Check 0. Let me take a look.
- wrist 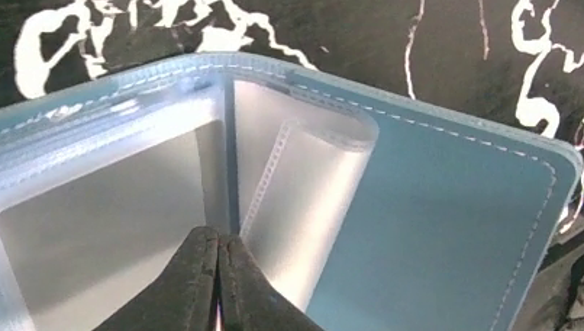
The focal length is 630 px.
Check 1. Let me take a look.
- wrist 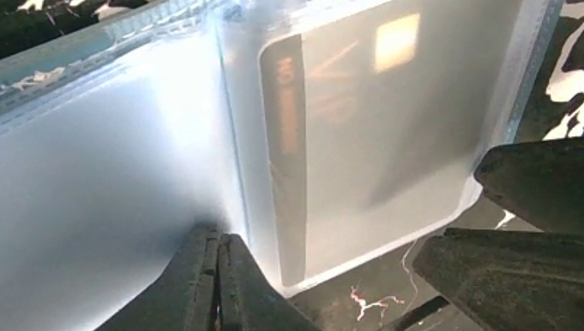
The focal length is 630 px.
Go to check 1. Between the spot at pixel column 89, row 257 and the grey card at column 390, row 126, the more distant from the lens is the grey card at column 390, row 126.
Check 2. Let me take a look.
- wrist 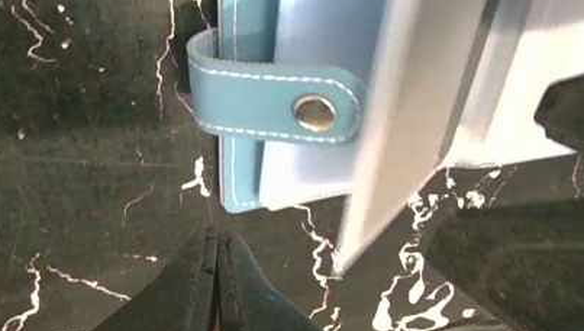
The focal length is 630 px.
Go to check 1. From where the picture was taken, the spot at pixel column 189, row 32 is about 101 mm away.
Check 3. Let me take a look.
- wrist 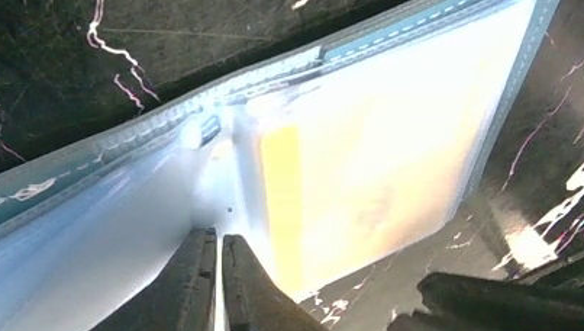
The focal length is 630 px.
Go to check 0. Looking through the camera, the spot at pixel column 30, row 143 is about 128 mm away.
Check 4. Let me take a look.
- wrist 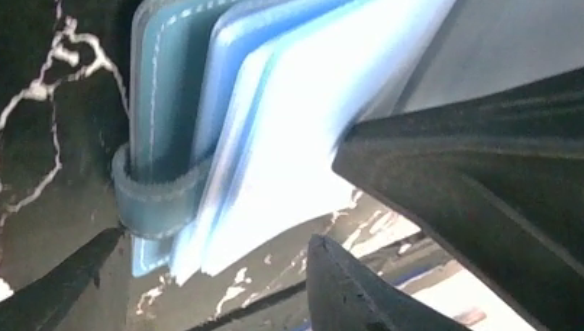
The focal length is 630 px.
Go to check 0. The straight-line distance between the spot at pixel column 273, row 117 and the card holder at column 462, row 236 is 49 mm.
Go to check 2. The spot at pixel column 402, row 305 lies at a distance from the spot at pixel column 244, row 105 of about 163 mm.
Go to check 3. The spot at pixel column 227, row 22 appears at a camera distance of 102 mm.
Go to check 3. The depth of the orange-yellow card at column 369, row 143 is 152 mm.
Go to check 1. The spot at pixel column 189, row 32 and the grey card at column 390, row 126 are 55 mm apart.
